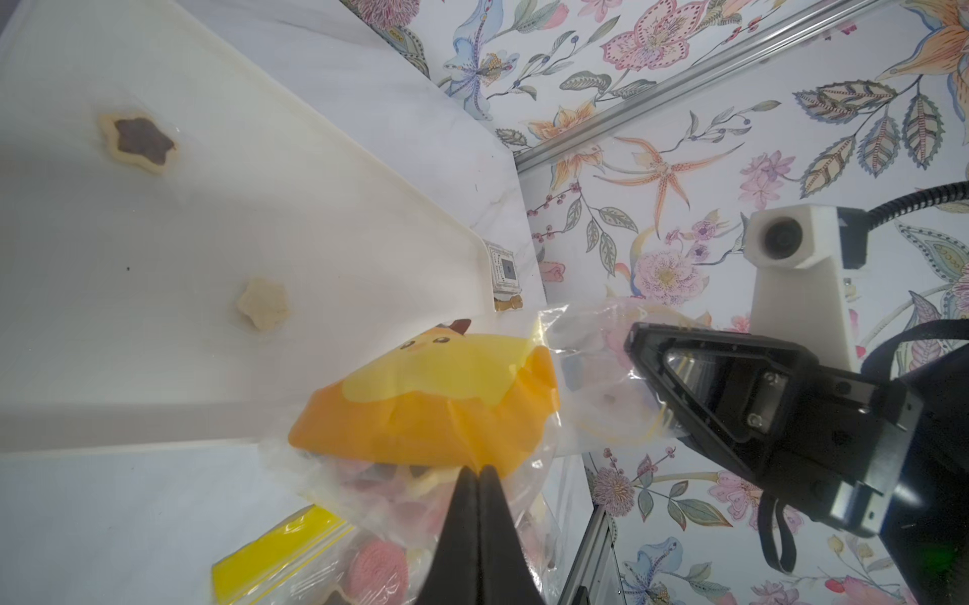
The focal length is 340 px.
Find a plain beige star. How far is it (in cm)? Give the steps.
Position in the image: (263, 304)
Edge pixels: (248, 319), (282, 286)
Apparent size = √((282 − 248)² + (319 − 286)²) = 47 px
Real size ≈ 2.8 cm
Distance = focal length × real size / apparent size = 340 × 2.8 / 47 = 20.3 cm
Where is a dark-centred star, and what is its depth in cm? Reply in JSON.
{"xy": [140, 139], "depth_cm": 17.9}
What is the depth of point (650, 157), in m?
0.689
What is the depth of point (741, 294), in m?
0.609
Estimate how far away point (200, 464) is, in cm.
17.3
